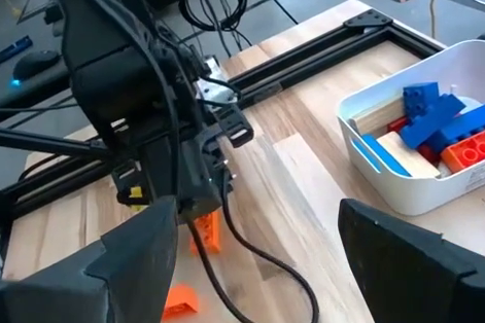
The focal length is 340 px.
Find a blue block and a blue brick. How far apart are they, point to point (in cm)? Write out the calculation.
Blue block: at (416, 132), depth ~ 36.3 cm
Blue brick: at (421, 94), depth ~ 38.2 cm
Offset in the image plane ~ 4.8 cm
Depth offset = 38.2 - 36.3 = 1.9 cm
Distance = sqrt(offset in the image plane**2 + depth offset**2) = sqrt(4.8**2 + 1.9**2) = 5.2 cm
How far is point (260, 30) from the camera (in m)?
2.56
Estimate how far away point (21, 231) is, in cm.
55.5
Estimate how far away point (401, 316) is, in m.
0.07
